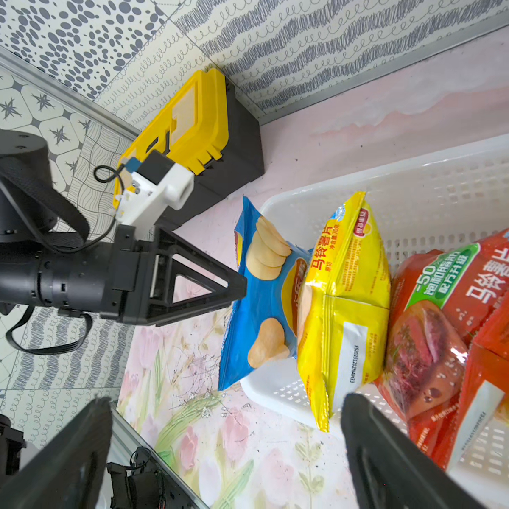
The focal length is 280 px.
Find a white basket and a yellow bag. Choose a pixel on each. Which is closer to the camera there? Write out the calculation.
White basket: pixel (452, 195), depth ~ 30.7 cm
Yellow bag: pixel (347, 285), depth ~ 23.4 cm
Compare the depths: 23.4 < 30.7
Closer: yellow bag
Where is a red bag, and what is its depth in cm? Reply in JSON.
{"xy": [477, 299], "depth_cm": 17.8}
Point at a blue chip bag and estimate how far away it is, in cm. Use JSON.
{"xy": [259, 338], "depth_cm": 25.9}
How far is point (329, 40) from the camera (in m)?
0.466
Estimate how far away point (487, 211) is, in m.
0.304
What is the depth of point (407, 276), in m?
0.241
